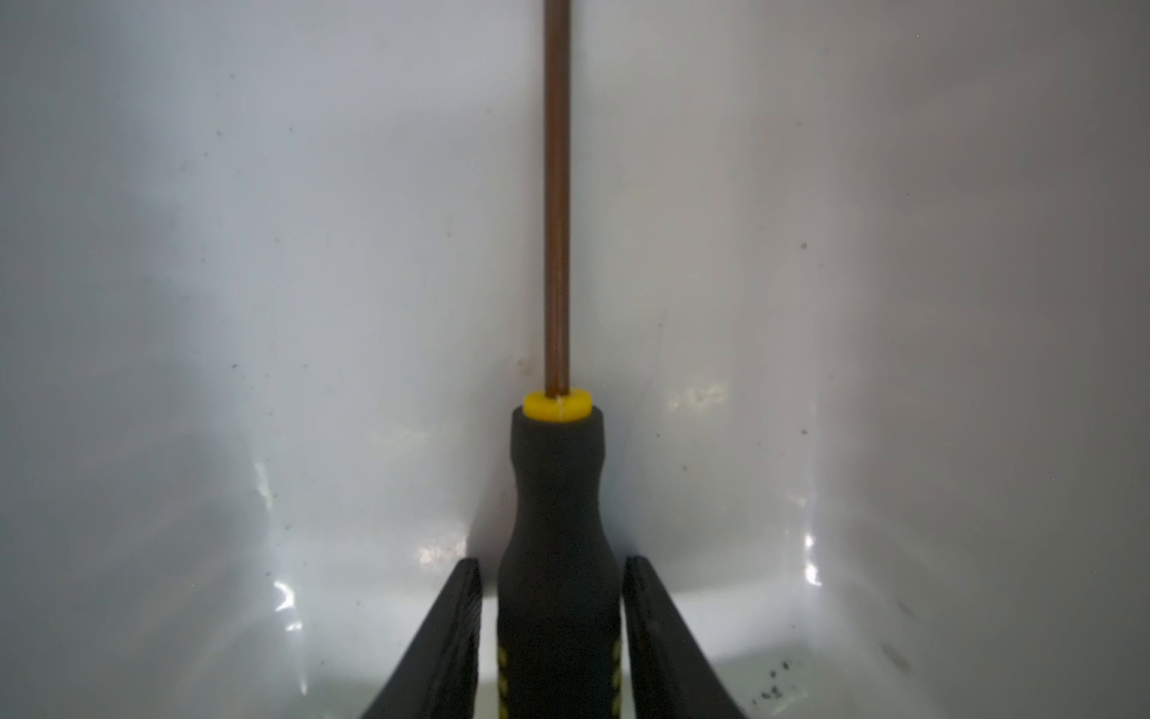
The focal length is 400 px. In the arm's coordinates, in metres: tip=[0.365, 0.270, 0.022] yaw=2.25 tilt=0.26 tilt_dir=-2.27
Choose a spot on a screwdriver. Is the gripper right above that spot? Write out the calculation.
Screwdriver: at (560, 585)
Where the gripper would land: (558, 578)
Error right in the image ≈ 0.001 m
Error up in the image ≈ 0.014 m
Image right, in the arm's axes = (cos(yaw), sin(yaw)) = (cos(2.25), sin(2.25)) = (-0.628, 0.778)
Image up, in the arm's axes = (-sin(yaw), cos(yaw)) = (-0.778, -0.628)
Move = error right × image right + error up × image up = 0.001 × (-0.628, 0.778) + 0.014 × (-0.778, -0.628) = (-0.012, -0.008) m
Goal = tip + move = (0.365, 0.270) + (-0.012, -0.008) = (0.353, 0.262) m
Length of the move = √((-0.012)² + (-0.008)²) = 0.014 m
Lined up (within 0.02 m)? 0.014 < 0.02, so yes
